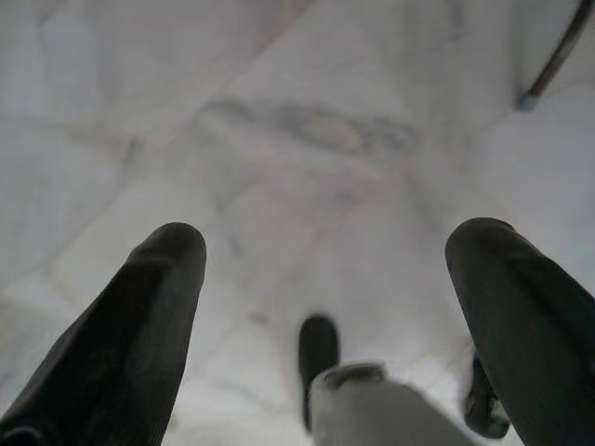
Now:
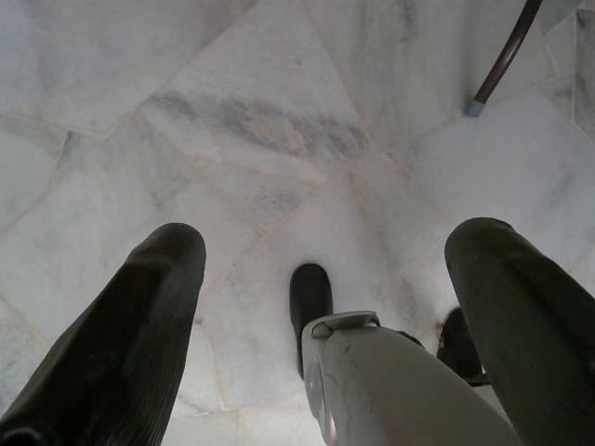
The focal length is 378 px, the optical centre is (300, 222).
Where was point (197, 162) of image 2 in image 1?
[256, 164]
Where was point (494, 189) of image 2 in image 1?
[549, 182]
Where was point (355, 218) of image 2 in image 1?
[413, 215]
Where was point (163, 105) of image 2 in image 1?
[221, 110]
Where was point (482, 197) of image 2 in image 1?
[538, 190]
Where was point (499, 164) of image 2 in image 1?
[554, 158]
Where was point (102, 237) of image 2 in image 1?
hidden
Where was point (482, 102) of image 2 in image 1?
[536, 96]
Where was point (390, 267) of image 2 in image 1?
hidden
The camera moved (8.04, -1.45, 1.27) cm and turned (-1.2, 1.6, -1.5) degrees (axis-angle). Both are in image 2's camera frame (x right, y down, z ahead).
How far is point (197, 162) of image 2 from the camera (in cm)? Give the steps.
Same point in image 1: (256, 164)
Lens distortion: small
Corrected for the turn = (256, 164) rotated by (1.2, -1.6, 1.5) degrees = (247, 154)
Parallax in x = 247 - 197 = 50 px
Pixels from centre = 247 - 300 = -53 px
Depth = (focal length * move right - pixels from centre * move ahead) / parallax = (378 * 8.04 - (-53) * 1.27) / 50 = (3039.12 - (-67.31)) / 50 = 3106.43 / 50 = 62.1 cm
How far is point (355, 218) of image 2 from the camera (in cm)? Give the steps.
Same point in image 1: (413, 215)
Lens distortion: small
Corrected for the turn = (413, 215) rotated by (1.2, -1.6, 1.5) degrees = (402, 210)
Parallax in x = 402 - 355 = 47 px
Pixels from centre = 402 - 300 = 102 px
Depth = (focal length * move right - pixels from centre * move ahead) / parallax = (378 * 8.04 - 102 * 1.27) / 47 = (3039.12 - 129.54) / 47 = 2909.58 / 47 = 61.9 cm
